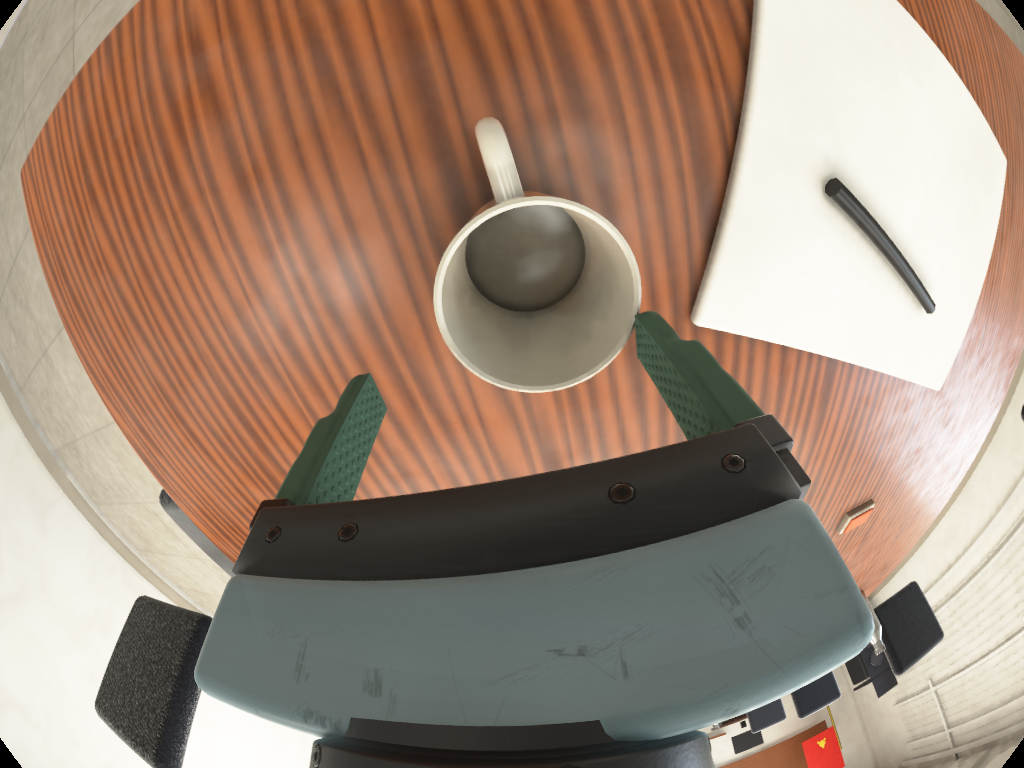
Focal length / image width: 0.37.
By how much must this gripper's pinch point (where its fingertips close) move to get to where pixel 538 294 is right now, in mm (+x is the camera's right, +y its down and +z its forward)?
(20, -45, 68)

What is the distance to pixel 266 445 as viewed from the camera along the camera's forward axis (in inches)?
11.35

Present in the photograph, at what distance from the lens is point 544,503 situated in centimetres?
6.0

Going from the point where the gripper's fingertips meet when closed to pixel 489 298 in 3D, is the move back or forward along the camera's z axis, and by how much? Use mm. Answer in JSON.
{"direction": "forward", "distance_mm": 69}

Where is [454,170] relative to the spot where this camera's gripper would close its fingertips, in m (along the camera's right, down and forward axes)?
(-0.028, -0.111, 0.033)

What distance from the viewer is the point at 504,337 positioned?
191 mm

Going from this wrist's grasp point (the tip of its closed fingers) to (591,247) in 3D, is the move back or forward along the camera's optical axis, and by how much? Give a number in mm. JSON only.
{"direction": "forward", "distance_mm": 37}

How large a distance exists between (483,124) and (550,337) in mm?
110

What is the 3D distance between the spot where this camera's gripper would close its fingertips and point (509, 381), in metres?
0.009

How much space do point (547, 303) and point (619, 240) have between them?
100 millimetres

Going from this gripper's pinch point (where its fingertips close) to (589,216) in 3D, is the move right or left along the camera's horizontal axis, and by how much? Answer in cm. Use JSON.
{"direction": "right", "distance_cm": 3.1}

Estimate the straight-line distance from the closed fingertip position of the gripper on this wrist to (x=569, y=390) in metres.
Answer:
0.12

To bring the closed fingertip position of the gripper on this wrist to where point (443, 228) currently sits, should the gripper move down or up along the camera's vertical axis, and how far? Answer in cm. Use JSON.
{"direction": "up", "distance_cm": 8.2}

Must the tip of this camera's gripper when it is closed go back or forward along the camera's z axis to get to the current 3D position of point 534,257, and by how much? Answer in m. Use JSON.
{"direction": "forward", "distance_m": 0.056}

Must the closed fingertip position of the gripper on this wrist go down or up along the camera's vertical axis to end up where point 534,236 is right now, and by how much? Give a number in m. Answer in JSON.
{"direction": "up", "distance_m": 0.075}

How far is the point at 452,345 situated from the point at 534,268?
9.2cm

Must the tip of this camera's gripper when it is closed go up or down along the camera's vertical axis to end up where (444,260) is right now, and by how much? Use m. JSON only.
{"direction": "up", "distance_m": 0.036}

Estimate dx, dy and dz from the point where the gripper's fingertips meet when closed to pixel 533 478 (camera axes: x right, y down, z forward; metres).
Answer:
(0.008, 0.025, -0.087)

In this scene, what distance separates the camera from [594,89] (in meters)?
0.16

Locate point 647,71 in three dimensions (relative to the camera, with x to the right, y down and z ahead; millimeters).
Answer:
(77, -178, 152)
